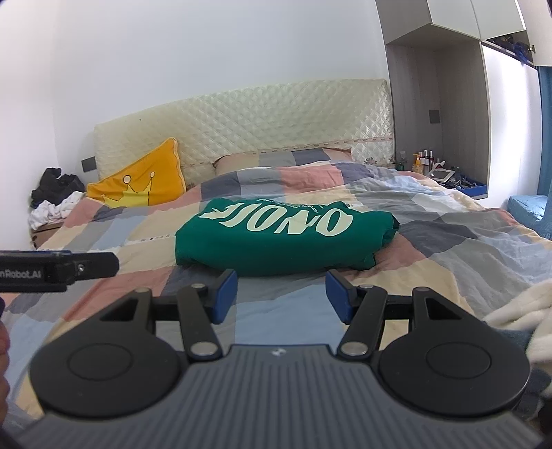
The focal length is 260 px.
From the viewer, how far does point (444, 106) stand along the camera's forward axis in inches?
49.32

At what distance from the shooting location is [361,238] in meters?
0.450

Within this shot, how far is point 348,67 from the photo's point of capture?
1.263 metres

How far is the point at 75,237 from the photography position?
79.2 cm

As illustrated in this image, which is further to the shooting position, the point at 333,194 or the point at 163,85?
the point at 163,85

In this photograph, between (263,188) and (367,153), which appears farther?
(367,153)

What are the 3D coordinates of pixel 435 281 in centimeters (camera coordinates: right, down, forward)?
(27.3, 12.0, 38.0)

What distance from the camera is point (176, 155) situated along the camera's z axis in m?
1.222

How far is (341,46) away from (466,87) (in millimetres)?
761

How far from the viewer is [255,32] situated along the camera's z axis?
117.4 centimetres

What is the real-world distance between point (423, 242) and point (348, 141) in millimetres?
908

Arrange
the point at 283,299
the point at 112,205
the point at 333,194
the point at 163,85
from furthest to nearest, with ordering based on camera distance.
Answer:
the point at 163,85
the point at 112,205
the point at 333,194
the point at 283,299

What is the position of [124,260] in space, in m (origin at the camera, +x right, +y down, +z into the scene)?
(-0.440, 0.133, 0.613)

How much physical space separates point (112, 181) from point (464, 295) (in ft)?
4.978

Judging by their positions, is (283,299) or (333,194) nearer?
(283,299)

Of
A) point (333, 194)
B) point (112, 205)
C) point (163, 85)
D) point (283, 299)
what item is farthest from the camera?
point (163, 85)

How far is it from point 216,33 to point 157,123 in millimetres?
619

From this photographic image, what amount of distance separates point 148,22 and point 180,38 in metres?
0.282

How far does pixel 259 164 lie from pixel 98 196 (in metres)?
0.913

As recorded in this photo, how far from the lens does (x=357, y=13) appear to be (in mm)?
1139

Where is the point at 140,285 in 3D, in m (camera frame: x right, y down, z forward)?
(-0.320, 0.163, 0.501)

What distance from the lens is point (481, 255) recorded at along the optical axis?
0.402 meters

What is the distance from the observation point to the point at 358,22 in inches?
45.77
